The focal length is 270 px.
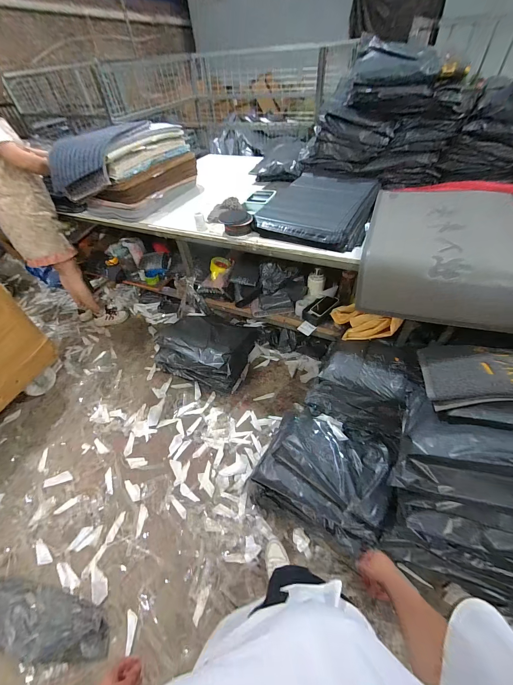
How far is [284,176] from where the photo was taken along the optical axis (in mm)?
1529

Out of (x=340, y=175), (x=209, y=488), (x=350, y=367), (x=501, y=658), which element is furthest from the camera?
(x=340, y=175)

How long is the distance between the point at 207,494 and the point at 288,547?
398 millimetres

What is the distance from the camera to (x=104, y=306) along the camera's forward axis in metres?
1.910

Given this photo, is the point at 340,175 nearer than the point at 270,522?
No

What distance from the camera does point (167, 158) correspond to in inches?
55.22

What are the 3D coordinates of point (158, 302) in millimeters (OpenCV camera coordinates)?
(-748, -301, 2035)

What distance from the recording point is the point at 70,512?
120.3cm

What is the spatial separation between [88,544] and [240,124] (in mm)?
2885

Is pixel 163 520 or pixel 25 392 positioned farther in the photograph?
pixel 25 392

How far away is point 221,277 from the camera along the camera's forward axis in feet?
4.661

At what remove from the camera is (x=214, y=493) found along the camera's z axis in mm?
1207

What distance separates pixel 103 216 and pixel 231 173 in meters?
0.844

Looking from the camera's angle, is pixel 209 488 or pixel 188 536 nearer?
pixel 188 536

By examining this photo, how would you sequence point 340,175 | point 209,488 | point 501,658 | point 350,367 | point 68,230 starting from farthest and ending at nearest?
point 68,230, point 340,175, point 209,488, point 350,367, point 501,658

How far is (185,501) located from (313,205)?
145.6 cm

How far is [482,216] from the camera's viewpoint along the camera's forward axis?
1107mm

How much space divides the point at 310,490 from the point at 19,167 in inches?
79.50

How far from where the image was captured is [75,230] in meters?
2.149

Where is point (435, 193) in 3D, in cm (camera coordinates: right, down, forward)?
(78.7, -65.3, 117.9)

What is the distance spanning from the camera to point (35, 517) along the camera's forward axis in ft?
3.877

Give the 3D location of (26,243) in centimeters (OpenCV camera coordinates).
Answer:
(-122.4, -52.3, 142.4)

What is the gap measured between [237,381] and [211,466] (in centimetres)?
47.1
